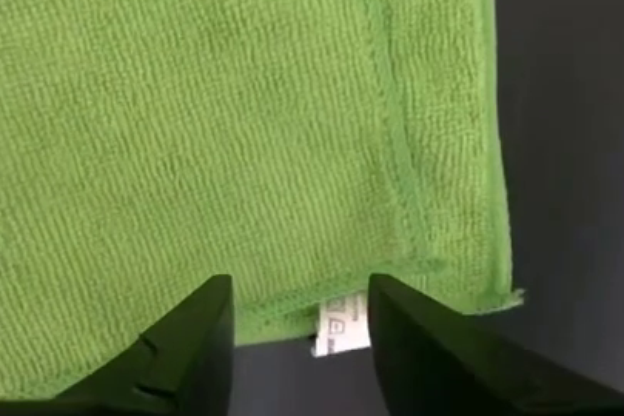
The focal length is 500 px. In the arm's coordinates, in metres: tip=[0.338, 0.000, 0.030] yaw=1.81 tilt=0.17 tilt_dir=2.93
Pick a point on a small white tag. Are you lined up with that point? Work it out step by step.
Small white tag: at (338, 333)
Where the gripper would land: (279, 250)
Gap right in the picture ≈ 0.018 m
Gap up in the picture ≈ -0.025 m
Picture right, in the arm's axes = (cos(yaw), sin(yaw)) = (cos(1.81), sin(1.81)) = (-0.237, 0.972)
Picture up, in the arm's axes = (-sin(yaw), cos(yaw)) = (-0.972, -0.237)
Move = gap right × picture right + gap up × picture up = 0.018 × (-0.237, 0.972) + (-0.025) × (-0.972, -0.237) = (0.020, 0.023) m
Goal = tip + move = (0.338, 0.000) + (0.020, 0.023) = (0.358, 0.023) m
Distance to move = √(0.020² + 0.023²) = 0.030 m
Lined up (within 0.02 m)? 0.030 ≥ 0.02, so no
